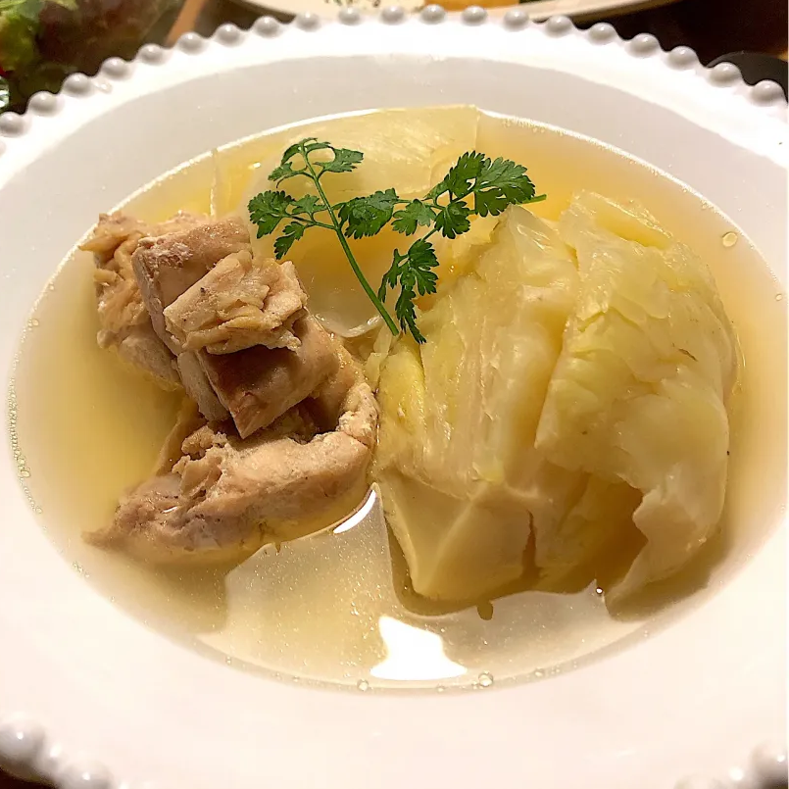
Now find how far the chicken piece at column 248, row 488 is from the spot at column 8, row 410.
Looks like 0.066 m.

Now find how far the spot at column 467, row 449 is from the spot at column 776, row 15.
Looks like 0.248 m.

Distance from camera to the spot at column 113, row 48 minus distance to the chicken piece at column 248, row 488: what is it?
It's 0.134 m farther away.

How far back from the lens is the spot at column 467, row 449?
That's 0.314 m.

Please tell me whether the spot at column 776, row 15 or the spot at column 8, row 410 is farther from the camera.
My answer is the spot at column 776, row 15.

